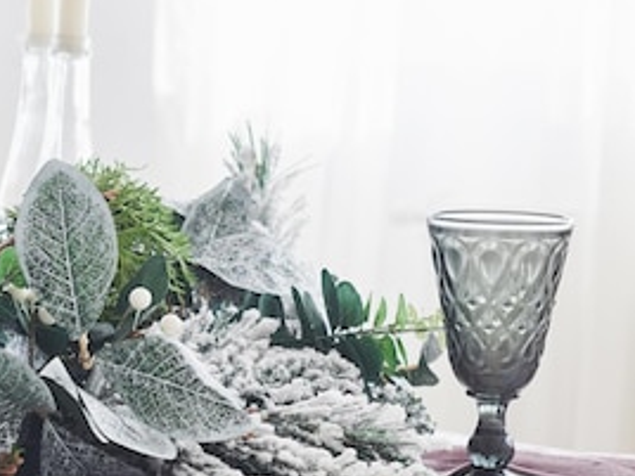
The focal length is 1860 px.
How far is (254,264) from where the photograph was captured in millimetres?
1319

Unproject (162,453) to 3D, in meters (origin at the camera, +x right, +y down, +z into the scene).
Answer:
(-0.09, 0.13, 1.11)

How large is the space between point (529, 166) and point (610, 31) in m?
0.26

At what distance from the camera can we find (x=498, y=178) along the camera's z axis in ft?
10.1

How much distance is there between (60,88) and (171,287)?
7.8 inches

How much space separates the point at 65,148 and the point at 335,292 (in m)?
0.24

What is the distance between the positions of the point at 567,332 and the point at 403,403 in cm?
166

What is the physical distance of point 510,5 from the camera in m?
3.05

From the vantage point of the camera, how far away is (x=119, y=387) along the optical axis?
3.73ft

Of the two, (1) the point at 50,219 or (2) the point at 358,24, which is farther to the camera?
(2) the point at 358,24

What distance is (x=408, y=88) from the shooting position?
3.17 metres

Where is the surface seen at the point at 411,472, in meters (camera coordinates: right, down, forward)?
(0.06, 0.15, 1.20)

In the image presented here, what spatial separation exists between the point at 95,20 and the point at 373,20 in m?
0.76

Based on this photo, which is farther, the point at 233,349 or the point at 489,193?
the point at 489,193

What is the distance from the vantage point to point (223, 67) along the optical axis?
3434 mm

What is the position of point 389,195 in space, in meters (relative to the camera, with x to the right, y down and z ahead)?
(0.12, -0.07, 3.20)

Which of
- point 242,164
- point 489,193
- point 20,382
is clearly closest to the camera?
point 20,382

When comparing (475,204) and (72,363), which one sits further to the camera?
(475,204)

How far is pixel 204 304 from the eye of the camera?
128cm

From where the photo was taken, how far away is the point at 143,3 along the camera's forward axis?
12.1 ft

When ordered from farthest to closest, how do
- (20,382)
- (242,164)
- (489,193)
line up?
(489,193) → (242,164) → (20,382)

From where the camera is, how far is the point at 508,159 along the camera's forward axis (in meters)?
3.06

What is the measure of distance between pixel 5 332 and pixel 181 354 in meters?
0.11
